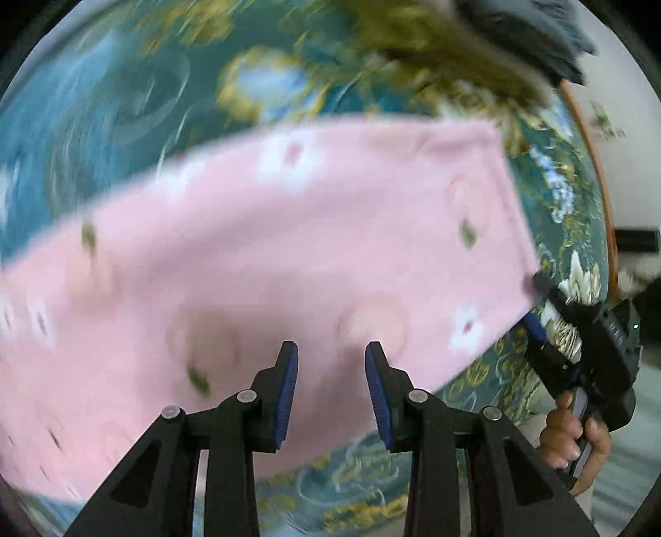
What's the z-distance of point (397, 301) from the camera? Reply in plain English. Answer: The depth is 15.2 cm.
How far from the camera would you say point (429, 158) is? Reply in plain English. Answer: Maybe 16.6 cm.
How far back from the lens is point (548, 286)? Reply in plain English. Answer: 18.1 cm.
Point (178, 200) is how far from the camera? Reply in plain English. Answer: That's 12.4 cm.
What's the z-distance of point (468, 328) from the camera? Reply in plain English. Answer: Looks like 17.2 cm.
